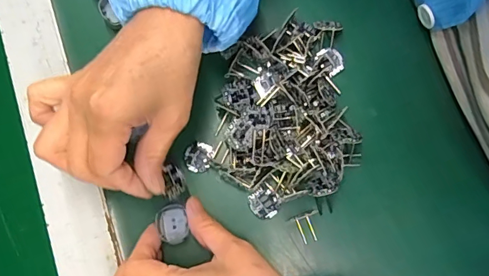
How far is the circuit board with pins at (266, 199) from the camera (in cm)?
33.1
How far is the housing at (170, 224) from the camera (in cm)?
32.2
